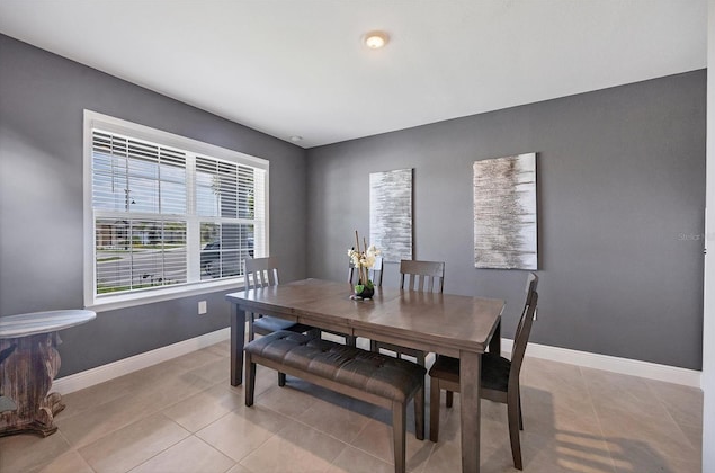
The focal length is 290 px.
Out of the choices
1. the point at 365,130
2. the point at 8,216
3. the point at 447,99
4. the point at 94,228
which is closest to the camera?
the point at 8,216

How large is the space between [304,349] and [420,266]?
1.24m

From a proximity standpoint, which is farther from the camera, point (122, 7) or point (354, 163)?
point (354, 163)

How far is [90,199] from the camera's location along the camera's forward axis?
240 cm

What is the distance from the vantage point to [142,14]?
1792mm

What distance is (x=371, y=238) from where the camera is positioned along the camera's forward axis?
4.01m

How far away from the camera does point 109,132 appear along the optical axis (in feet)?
8.31

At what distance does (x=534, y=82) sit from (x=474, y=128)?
764 mm

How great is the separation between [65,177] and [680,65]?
4904mm

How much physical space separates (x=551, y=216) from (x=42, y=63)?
14.7ft

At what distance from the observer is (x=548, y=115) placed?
2915 mm

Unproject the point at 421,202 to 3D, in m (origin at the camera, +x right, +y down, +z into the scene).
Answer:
(0.80, -0.43, 3.64)

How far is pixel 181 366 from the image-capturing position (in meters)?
2.74

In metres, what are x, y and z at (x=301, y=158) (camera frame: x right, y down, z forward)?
(-0.88, -1.22, 4.56)

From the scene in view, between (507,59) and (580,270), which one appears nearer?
(507,59)

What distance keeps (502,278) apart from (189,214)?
344cm

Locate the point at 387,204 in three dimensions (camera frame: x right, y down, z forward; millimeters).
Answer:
(403, -425, 3848)

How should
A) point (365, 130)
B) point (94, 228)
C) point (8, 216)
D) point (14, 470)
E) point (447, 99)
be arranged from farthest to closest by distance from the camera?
point (365, 130) > point (447, 99) > point (94, 228) > point (8, 216) > point (14, 470)

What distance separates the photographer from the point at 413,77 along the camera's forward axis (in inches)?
98.6

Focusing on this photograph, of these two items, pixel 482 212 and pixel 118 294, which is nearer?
pixel 118 294

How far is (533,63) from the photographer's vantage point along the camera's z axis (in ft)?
7.51

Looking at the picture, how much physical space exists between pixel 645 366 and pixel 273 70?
408cm

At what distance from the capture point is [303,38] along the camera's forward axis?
6.60 ft
